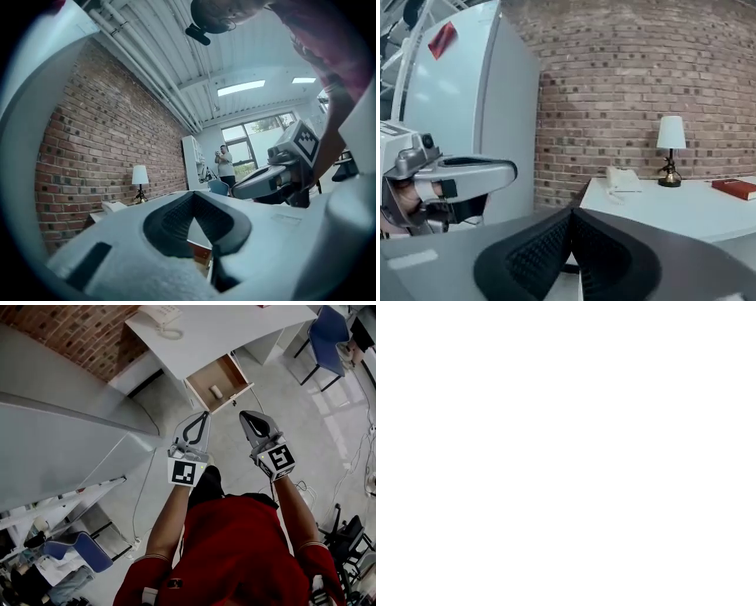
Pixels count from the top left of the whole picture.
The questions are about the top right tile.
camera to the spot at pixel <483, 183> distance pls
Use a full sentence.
The distance from the camera to the spot at pixel <483, 183> is 15.2cm.
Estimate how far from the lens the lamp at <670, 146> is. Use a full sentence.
The camera is separated from the lamp at <670, 146> by 71.4cm.
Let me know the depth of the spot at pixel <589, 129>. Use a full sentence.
The spot at pixel <589, 129> has a depth from the camera of 99.4cm.
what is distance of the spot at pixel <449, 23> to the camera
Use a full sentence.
From the viewpoint of this photo, the spot at pixel <449, 23> is 45.9cm away.
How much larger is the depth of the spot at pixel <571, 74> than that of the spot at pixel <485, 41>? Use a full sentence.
The spot at pixel <571, 74> is farther from the camera than the spot at pixel <485, 41> by 56.9cm.
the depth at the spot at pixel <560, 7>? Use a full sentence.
The spot at pixel <560, 7> has a depth from the camera of 100.6cm.
